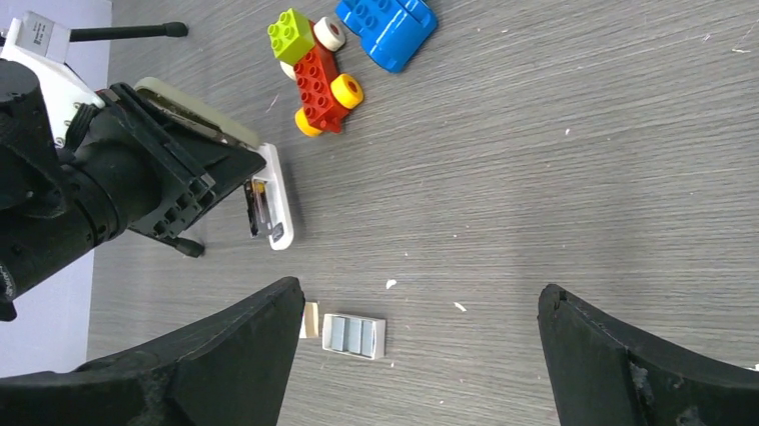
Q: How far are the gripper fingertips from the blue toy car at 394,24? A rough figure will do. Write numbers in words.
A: two hundred forty-five millimetres
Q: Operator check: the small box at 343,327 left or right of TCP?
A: left
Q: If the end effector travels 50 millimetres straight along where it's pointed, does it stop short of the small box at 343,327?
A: yes
